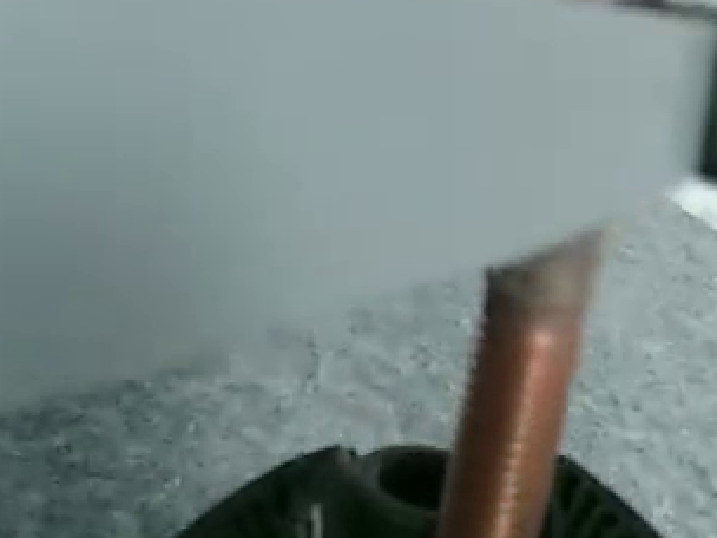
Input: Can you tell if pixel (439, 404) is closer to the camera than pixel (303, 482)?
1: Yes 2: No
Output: 2
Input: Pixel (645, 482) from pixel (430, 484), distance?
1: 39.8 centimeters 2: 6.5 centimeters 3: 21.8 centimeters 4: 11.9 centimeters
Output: 3
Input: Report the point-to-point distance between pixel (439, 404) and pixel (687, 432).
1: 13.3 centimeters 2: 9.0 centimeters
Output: 2
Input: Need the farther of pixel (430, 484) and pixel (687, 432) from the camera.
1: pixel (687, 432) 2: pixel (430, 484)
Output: 1
